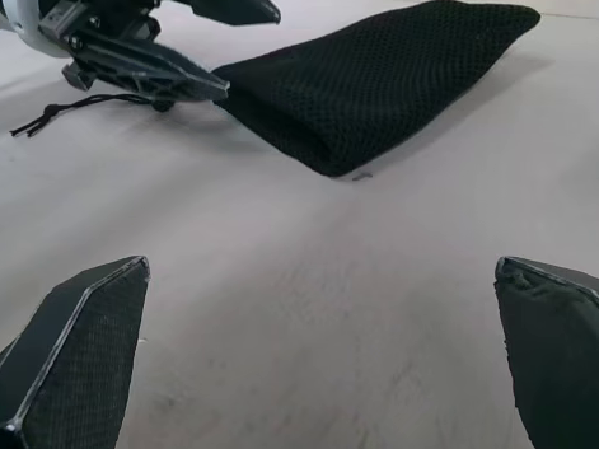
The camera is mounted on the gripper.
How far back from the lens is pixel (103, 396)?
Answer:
0.073 m, roughly.
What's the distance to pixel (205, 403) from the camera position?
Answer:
Close to 0.130 m.
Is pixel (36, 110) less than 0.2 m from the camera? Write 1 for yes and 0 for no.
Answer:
0
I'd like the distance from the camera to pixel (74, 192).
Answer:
About 0.220 m from the camera.
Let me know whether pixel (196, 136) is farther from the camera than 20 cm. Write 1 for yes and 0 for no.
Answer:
1
